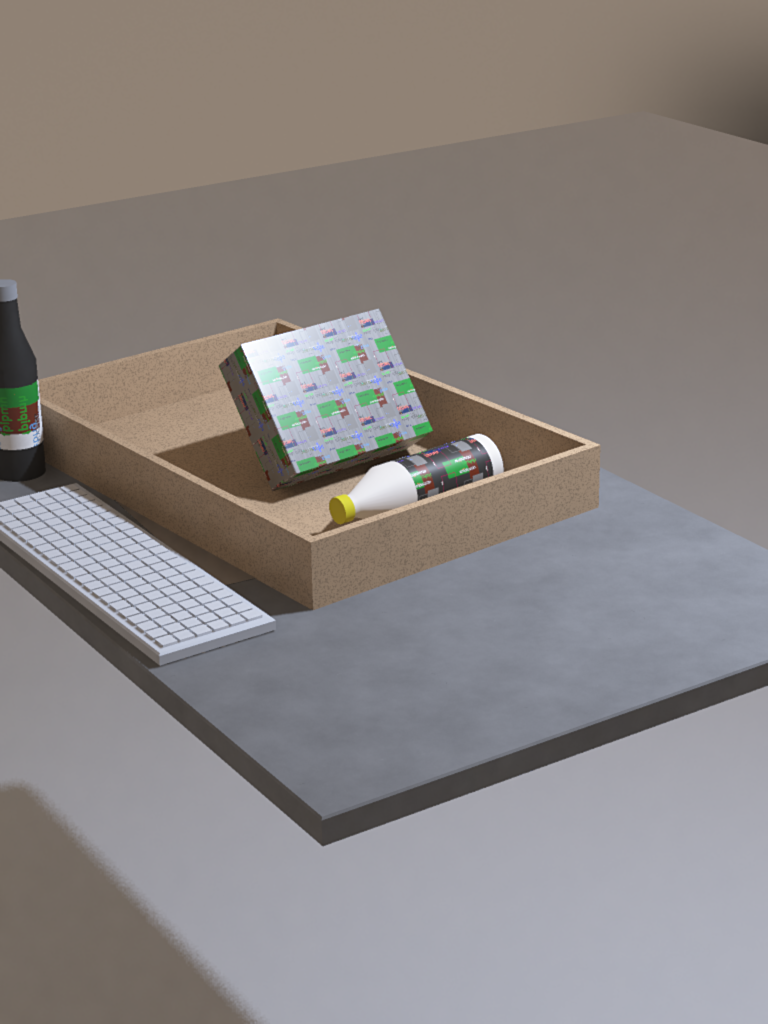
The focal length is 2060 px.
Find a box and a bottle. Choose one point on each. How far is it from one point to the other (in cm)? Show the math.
Box: pixel (324, 398), depth ≈ 235.3 cm
Bottle: pixel (418, 478), depth ≈ 223.7 cm
Offset across the image ≈ 14.1 cm
Depth offset = 235.3 − 223.7 = 11.6 cm
Distance = √(offset across the image² + depth offset²) = √(14.1² + 11.6²) = 18.3 cm
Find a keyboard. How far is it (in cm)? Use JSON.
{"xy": [127, 575], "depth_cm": 211.5}
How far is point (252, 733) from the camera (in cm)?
184.4
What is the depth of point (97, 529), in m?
2.226
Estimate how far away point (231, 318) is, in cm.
601.2
